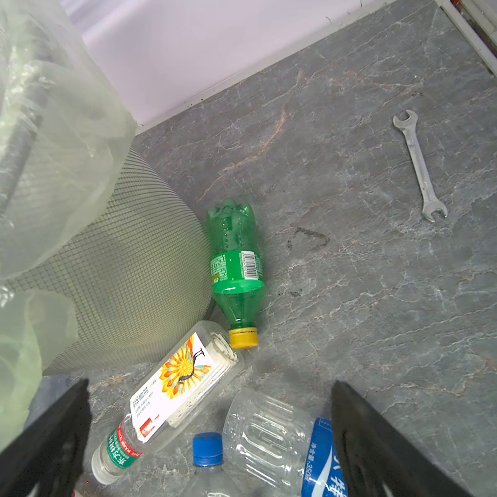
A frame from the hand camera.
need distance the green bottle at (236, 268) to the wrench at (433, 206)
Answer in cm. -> 21.4cm.
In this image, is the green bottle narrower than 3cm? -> No.
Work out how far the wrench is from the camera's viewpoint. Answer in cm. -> 29.2cm.
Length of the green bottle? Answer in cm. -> 16.6cm.
